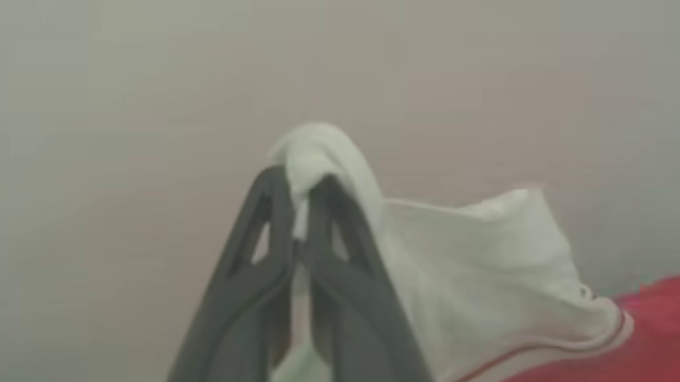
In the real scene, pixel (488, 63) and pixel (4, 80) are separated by 27.4 cm, point to point.
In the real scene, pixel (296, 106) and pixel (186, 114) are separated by 6.3 cm, point to point.
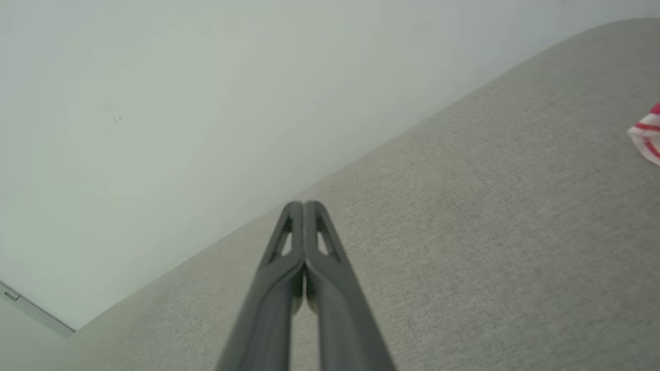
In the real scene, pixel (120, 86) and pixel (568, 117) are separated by 66.8 cm, point to point.
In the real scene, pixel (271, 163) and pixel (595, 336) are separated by 58.0 cm, point to point.
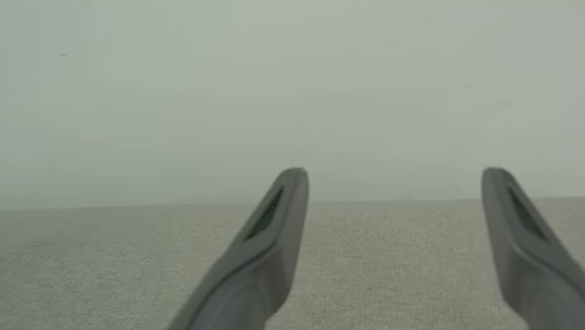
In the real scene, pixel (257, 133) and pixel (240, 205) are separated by 17.5 cm, point to point.
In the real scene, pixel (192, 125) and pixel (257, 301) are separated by 67.1 cm, point to point.
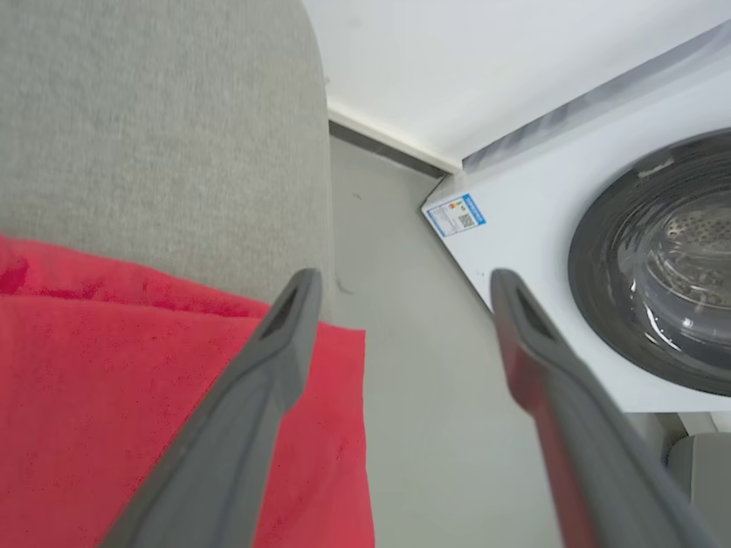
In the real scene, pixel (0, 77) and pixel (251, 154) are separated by 11.0 cm, point to point.
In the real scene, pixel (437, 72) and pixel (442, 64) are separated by 1.8 cm, point to point.
